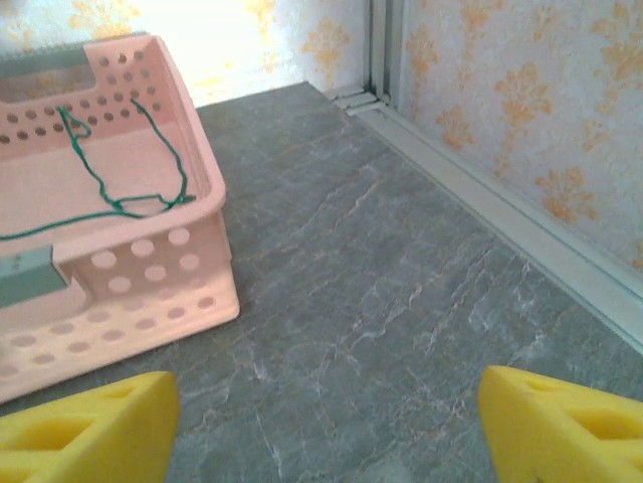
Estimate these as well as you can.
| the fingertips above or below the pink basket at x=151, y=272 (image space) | below |
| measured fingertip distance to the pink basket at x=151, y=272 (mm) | 103 |
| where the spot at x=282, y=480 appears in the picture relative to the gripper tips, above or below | below |
